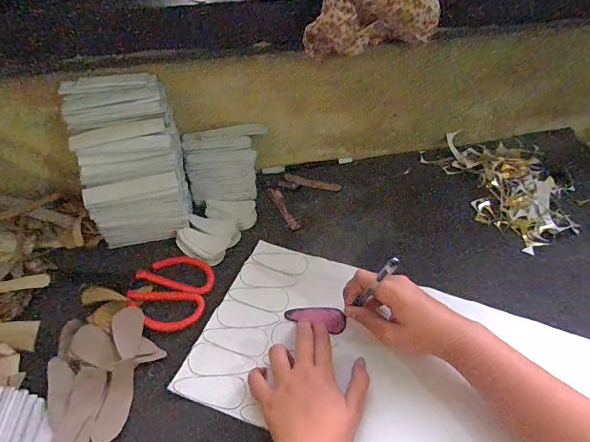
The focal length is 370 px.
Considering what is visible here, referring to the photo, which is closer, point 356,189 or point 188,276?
point 188,276

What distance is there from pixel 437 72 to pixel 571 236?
0.965 ft

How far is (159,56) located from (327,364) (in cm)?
40.9

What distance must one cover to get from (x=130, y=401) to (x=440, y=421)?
306 millimetres

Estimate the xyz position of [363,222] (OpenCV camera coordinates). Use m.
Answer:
(0.097, 0.002, 0.523)

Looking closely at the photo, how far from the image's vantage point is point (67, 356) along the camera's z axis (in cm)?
38.6

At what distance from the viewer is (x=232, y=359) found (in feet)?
1.30

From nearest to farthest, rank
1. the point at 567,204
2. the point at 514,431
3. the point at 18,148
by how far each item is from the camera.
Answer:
the point at 514,431 < the point at 18,148 < the point at 567,204

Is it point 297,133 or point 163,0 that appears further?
point 297,133

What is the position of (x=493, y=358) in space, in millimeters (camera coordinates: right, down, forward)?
(189, 131, 354)

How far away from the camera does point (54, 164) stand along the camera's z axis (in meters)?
0.50

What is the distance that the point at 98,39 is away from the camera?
44.2cm

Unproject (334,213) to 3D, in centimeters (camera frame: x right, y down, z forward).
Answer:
(5.6, -1.0, 53.6)

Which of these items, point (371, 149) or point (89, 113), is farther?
point (371, 149)

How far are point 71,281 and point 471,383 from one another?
0.46 m

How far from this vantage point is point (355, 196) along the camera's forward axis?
0.56 metres

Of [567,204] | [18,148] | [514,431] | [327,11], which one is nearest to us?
[514,431]

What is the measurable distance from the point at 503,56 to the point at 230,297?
1.755ft

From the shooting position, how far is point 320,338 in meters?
0.39

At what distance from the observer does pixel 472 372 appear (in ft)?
1.17

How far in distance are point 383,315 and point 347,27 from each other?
310mm

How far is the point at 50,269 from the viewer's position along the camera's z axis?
1.498 ft

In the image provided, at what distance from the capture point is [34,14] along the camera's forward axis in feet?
1.34
